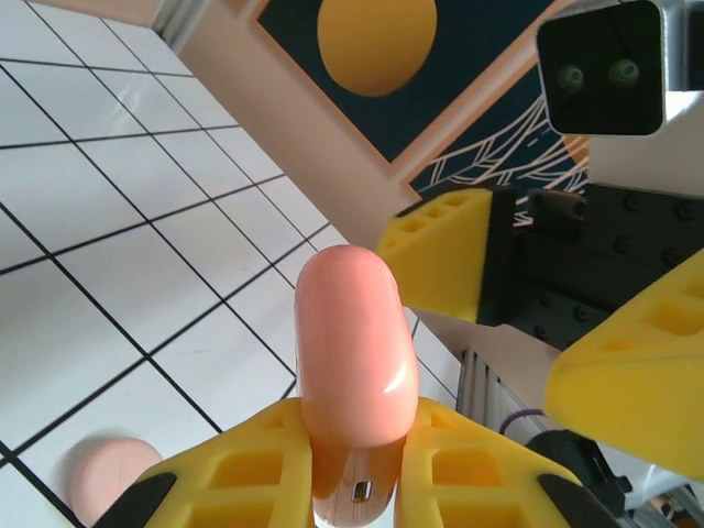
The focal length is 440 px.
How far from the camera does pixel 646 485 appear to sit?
361 millimetres

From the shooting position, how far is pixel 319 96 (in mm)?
685

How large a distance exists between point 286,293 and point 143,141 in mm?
226

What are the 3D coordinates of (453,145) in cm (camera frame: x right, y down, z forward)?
(15.5, -18.0, 64.9)

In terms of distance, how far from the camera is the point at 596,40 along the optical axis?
5.32 inches

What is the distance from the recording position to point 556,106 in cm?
15.9

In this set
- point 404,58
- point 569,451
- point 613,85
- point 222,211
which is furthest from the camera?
point 404,58

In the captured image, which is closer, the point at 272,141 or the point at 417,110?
the point at 417,110

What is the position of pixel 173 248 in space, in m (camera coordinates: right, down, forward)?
(-0.163, -0.017, 0.401)

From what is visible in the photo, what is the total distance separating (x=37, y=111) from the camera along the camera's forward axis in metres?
0.387

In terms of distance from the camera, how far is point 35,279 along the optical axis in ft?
0.958

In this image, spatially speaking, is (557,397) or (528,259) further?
(528,259)

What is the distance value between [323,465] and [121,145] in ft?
1.502

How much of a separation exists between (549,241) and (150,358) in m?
0.276

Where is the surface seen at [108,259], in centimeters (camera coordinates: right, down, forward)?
(-19.2, -0.6, 34.3)

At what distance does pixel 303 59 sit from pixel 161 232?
411mm

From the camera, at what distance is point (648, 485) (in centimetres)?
36.1

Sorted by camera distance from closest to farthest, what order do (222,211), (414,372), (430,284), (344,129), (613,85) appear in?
(414,372), (613,85), (430,284), (222,211), (344,129)

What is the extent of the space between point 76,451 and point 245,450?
23.8 cm

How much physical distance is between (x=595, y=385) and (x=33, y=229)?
14.31 inches

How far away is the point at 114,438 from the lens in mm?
265

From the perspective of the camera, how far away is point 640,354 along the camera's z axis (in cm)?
8.7
